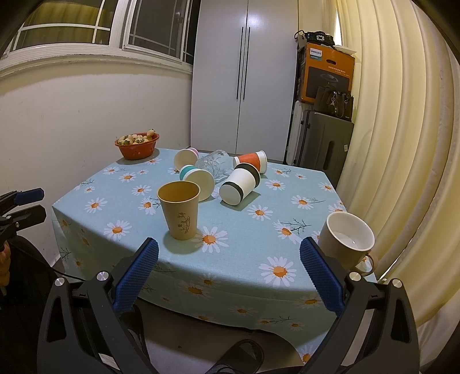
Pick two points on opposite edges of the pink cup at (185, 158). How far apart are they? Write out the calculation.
True span: about 7.9 cm
Edges: (173, 162), (198, 154)
Span in pixels = sqrt((198 - 173)^2 + (162 - 154)^2) = 26 px
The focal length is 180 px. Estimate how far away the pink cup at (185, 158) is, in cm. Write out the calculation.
Distance = focal length * true span / span in pixels = 180 * 7.9 / 26 = 54.7 cm
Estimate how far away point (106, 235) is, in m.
0.275
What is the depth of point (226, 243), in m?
0.297
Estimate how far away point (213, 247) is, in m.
0.289
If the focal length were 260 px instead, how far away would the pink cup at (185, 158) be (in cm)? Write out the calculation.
Distance = focal length * true span / span in pixels = 260 * 7.9 / 26 = 79.0 cm
